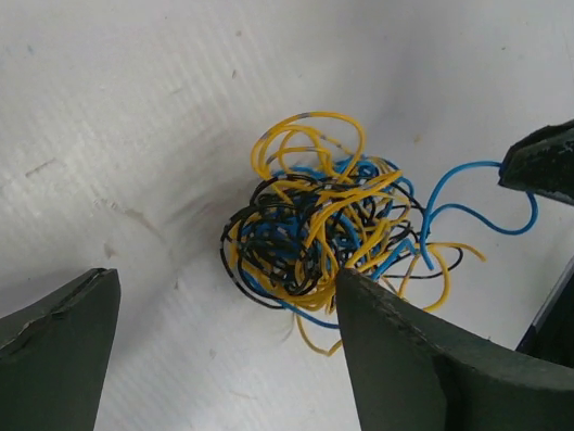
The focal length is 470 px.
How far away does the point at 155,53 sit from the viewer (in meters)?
0.17

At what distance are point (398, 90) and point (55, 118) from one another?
0.18 m

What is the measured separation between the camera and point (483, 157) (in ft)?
1.02

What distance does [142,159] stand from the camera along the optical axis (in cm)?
16.7

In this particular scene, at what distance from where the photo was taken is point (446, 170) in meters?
0.29

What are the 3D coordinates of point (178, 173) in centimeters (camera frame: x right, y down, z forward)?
(-4.2, -1.6, 17.6)

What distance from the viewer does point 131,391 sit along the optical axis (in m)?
0.17

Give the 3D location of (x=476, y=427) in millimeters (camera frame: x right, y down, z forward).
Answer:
(26, 29, 68)

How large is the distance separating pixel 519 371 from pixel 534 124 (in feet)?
1.06

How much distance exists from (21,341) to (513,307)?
13.23 inches

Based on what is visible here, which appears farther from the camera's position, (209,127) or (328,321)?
(328,321)

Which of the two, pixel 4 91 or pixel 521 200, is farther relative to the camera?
pixel 521 200

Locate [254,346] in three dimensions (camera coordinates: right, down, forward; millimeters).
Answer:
(-15, 56, 202)

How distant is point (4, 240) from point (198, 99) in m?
0.09

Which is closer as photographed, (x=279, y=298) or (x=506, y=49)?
(x=279, y=298)

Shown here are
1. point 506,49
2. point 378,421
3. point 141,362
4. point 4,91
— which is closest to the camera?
point 378,421

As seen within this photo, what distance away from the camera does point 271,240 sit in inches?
6.74

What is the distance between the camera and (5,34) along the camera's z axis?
13.7cm

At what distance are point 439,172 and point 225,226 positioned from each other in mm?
148

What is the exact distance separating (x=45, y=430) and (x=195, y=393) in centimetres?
10.1

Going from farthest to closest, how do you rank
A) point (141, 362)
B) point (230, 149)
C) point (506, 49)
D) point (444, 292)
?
point (506, 49) > point (444, 292) > point (230, 149) > point (141, 362)

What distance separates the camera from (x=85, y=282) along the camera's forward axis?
12.0cm

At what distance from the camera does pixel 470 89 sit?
30.0 cm
